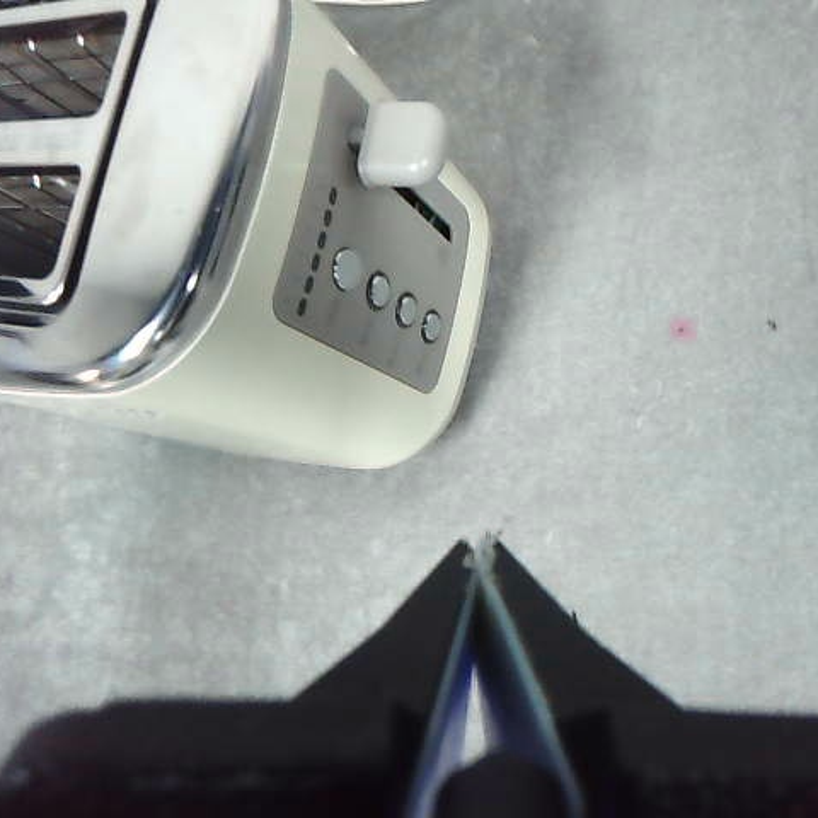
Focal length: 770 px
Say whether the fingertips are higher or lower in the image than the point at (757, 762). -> higher
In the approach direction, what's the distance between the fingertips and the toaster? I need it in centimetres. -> 9.9 cm
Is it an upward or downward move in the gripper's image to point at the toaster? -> up
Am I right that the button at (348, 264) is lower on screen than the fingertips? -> no
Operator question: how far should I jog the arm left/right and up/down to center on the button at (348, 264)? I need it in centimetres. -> left: 4.8 cm, up: 2.3 cm
